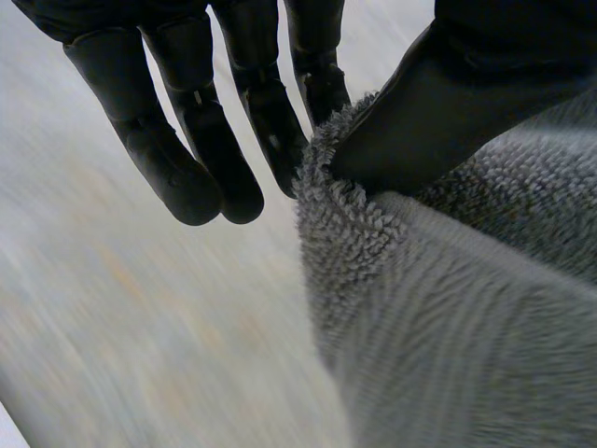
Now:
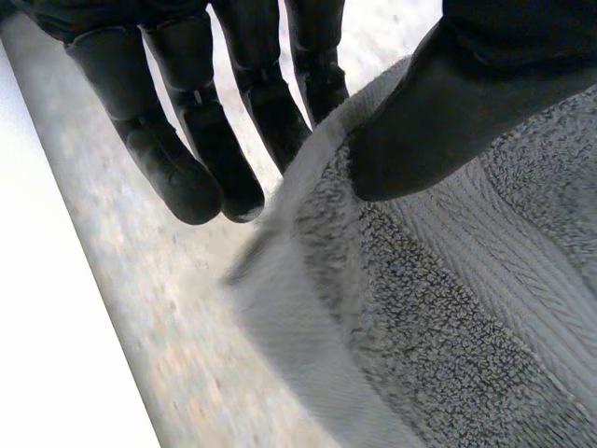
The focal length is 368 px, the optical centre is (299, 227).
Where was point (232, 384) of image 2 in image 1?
[88, 339]
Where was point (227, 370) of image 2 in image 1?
[81, 326]
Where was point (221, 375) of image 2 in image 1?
[76, 333]
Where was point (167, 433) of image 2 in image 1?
[17, 398]
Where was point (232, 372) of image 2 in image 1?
[88, 328]
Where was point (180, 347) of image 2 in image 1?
[26, 310]
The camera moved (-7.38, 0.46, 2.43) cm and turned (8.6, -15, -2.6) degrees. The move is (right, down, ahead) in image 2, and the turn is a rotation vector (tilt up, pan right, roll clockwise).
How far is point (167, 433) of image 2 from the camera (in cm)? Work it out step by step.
Match in image 1: (17, 398)
Lens distortion: small
Corrected for the turn = (17, 398) rotated by (-8.6, 15, 2.6) degrees = (125, 428)
Parallax in x = 125 - 167 = -42 px
Pixels from centre = 125 - 299 = -174 px
Depth = (focal length * move right - pixels from centre * move ahead) / parallax = (368 * (-7.38) - (-174) * 2.43) / (-42) = (-2715.84 - (-422.82)) / (-42) = -2293.02 / (-42) = 54.6 cm
